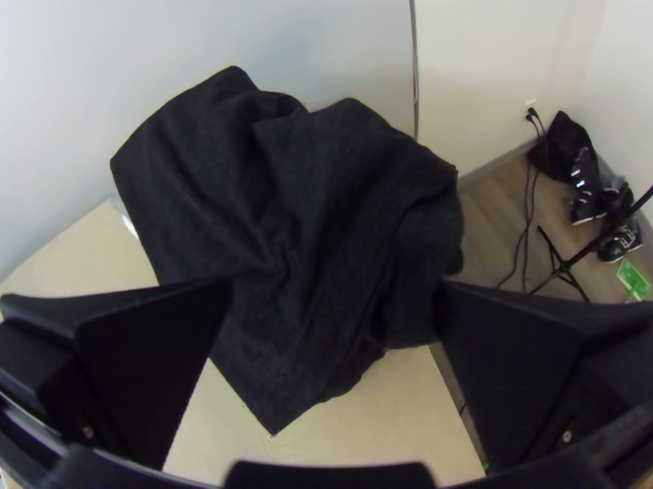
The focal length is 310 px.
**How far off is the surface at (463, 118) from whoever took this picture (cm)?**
Close to 83.7 cm.

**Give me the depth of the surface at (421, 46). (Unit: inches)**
Depth: 21.7 in.

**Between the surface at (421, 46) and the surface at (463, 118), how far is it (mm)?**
Around 363 mm, point to point.

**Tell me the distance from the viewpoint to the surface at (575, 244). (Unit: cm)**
Maybe 107.8 cm.

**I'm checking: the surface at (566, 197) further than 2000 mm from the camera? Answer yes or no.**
no

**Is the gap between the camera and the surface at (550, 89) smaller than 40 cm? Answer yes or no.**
no

